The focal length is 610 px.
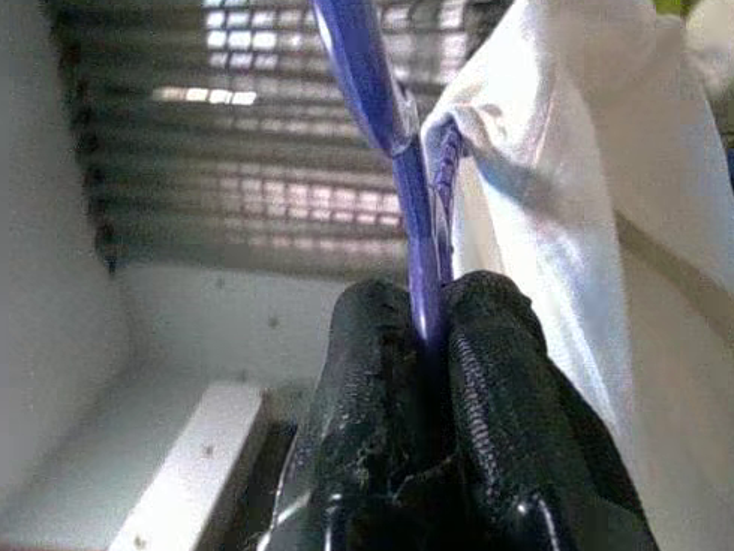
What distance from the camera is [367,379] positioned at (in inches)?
2.67

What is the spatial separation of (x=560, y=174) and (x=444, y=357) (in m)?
0.059

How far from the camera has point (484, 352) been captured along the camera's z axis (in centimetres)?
6.9

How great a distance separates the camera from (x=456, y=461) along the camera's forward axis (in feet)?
0.226

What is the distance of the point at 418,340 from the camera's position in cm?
7.7

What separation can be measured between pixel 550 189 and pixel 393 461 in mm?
75

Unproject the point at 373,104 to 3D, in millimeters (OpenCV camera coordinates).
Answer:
(1, -19, 67)

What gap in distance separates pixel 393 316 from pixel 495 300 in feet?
0.044

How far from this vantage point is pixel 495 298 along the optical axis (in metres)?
0.079

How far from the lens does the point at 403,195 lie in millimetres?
76

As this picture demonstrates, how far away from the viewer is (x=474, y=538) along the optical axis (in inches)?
2.46

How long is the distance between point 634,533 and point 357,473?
26mm

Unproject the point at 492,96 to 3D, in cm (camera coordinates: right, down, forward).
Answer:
(2.9, -4.1, 13.6)

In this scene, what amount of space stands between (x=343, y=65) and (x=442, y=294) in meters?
0.032

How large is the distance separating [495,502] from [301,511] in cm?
1.9

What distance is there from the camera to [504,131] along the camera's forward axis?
12.5 centimetres

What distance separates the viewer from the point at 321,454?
6.2 centimetres

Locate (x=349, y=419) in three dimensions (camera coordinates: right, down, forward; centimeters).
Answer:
(-0.2, 1.5, 6.4)
